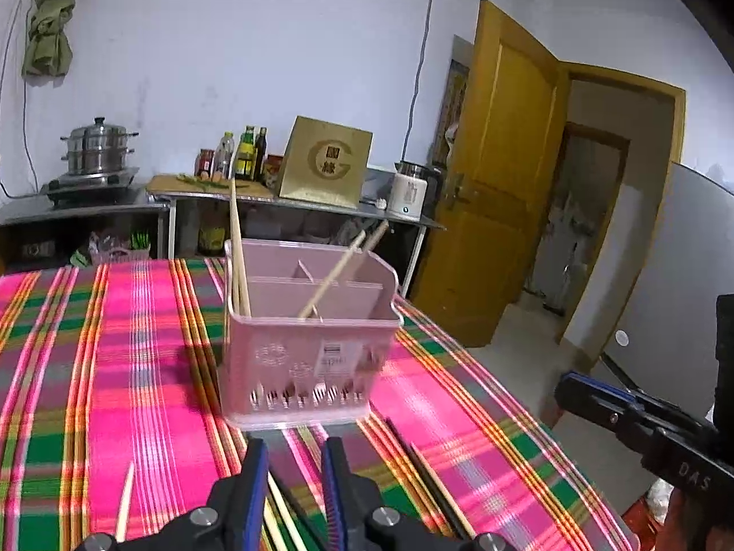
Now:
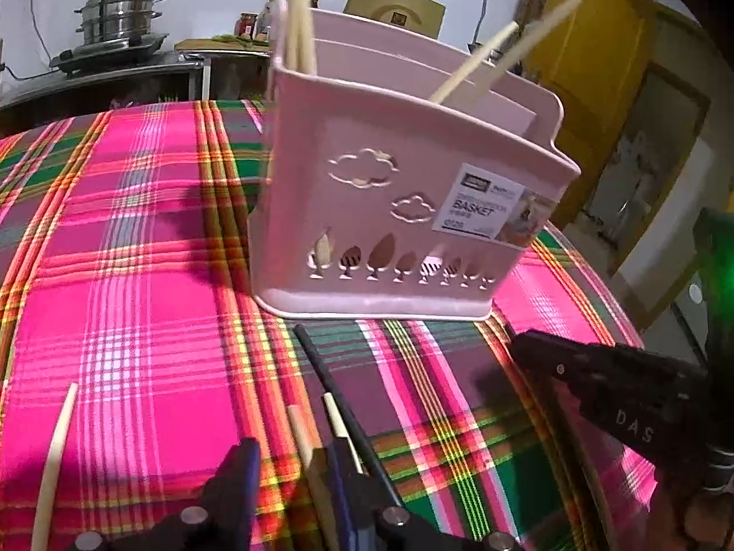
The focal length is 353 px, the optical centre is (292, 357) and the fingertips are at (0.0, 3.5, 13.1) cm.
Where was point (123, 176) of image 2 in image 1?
[132, 335]
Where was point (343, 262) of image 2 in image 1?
[269, 398]
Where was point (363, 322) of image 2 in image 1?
[285, 431]
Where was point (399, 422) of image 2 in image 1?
[309, 488]
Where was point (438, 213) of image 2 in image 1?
[314, 368]
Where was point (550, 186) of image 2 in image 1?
[383, 337]
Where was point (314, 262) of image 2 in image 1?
[255, 398]
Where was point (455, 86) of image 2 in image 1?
[323, 292]
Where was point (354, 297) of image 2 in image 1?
[278, 415]
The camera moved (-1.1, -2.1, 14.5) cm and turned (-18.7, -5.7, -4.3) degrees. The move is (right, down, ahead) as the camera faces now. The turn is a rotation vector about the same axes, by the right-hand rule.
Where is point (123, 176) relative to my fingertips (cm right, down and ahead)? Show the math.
Same point in image 1: (132, 335)
Lens distortion: too large to triangulate
Depth ≈ 22.9 cm
Right of the camera ≈ -13.4 cm
Down from the camera ≈ -14.4 cm
From the fingertips = (right, down, depth) - fingertips = (-13.4, -14.4, 22.9) - (0.0, 3.5, 13.1) = (-13.4, -17.9, 9.8) cm
If I closed now, would that point be between the fingertips? no
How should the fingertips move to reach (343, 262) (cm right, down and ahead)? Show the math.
Same point in image 1: (269, 398)
Lens distortion: small
Corrected for the turn = (269, 398) rotated by (18.7, 5.7, 4.3) degrees = (306, 281)
Shift in x = 306 - 343 = -37 px
Pixels from centre = 306 - 292 = 14 px
Depth = (focal length × move right - pixels from centre × move ahead) / shift = (353 × (-1.1) - 14 × 14.5) / (-37) = (-388.3 - 203) / (-37) = -591.3 / (-37) = 16.0 cm
Right of the camera ≈ 2.4 cm
Down from the camera ≈ -4.5 cm
From the fingertips = (right, down, depth) - fingertips = (2.4, -4.5, 16.0) - (0.0, 3.5, 13.1) = (2.4, -8.0, 2.9) cm
If I closed now, would that point be between the fingertips? no
